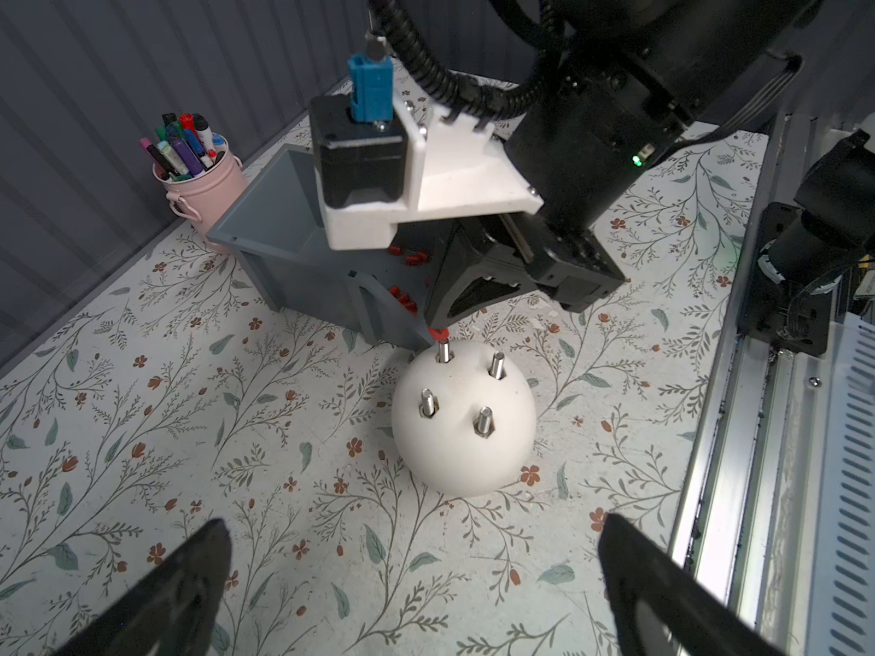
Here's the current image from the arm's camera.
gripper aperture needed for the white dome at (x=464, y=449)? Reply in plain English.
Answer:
Something like 111mm.
